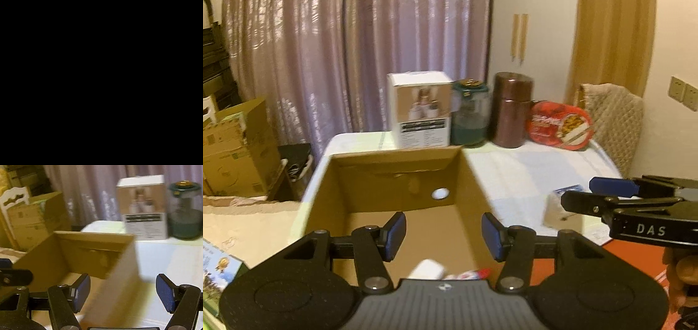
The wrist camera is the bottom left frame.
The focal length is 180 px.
The camera's distance to pixel (107, 240) comes out to 15.0 in.
Looking at pixel (167, 261) and pixel (12, 204), the one further back is pixel (12, 204).
The camera sees pixel (100, 291) at a depth of 9.4 in.
In terms of distance to the camera, between pixel (9, 219) and pixel (59, 187) the larger belongs to pixel (59, 187).
